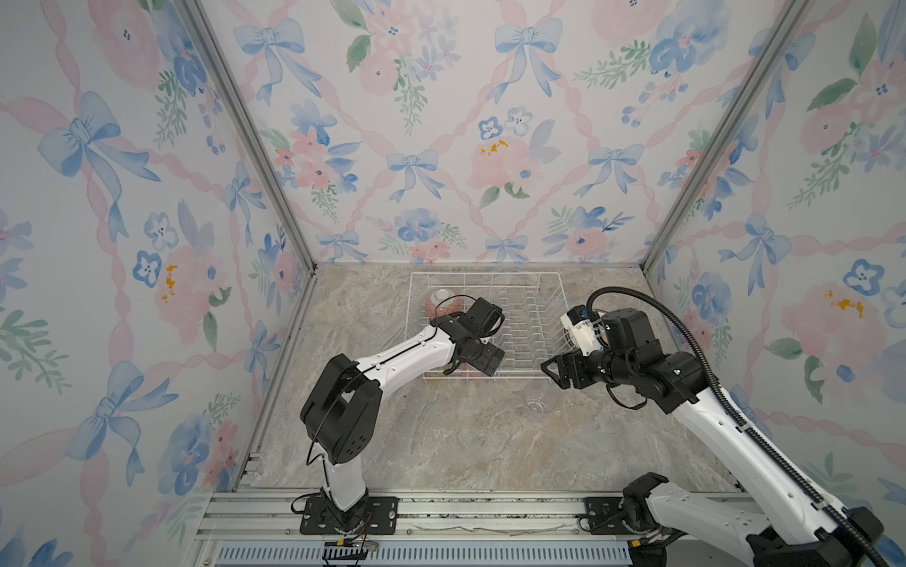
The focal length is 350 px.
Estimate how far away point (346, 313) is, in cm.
110.0
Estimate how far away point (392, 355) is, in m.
0.54
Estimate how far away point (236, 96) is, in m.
0.82
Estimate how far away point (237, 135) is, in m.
0.87
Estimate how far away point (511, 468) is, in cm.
81.9
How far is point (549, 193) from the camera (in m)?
1.06
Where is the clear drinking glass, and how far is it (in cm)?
(542, 397), 89.4 cm
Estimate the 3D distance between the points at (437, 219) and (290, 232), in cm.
46.1
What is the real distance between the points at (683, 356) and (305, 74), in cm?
95.5
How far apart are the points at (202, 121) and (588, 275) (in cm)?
113.3
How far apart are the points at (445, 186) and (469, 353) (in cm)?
57.6
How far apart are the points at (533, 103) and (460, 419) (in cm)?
80.0
